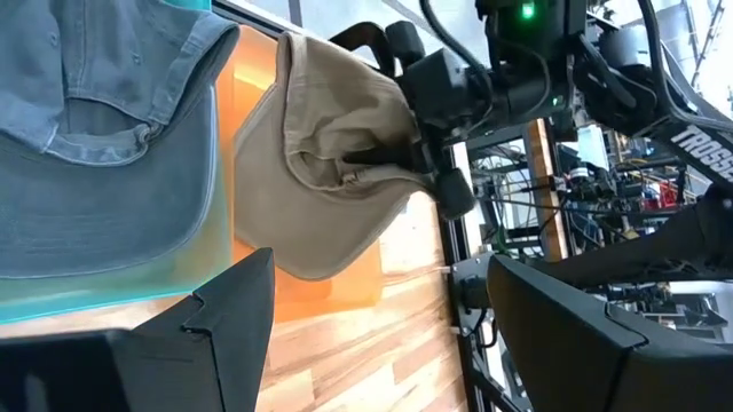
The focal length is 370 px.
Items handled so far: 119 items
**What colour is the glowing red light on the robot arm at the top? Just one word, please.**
Green

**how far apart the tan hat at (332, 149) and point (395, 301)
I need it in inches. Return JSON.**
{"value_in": 12.2}

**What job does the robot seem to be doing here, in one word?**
Sorting

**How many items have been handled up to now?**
So far, 119 items have been handled.

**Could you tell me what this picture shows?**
A black robot arm grips a tan baseball cap over an orange container, next to a blue-grey cap on a teal container, with a wooden surface below and cluttered equipment in the background.

